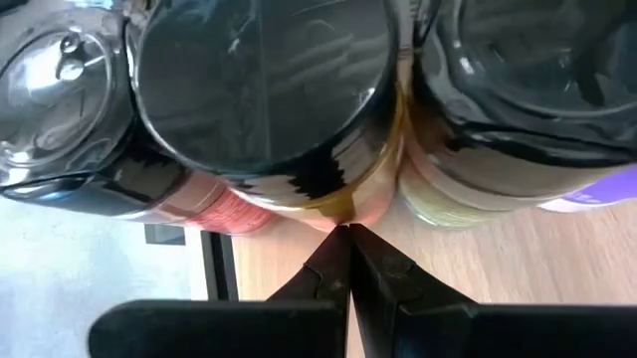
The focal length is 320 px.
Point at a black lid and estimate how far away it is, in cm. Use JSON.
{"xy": [262, 71], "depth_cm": 5.2}
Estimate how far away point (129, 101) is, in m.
0.062
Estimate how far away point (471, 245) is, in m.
0.136
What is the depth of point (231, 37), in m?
0.054
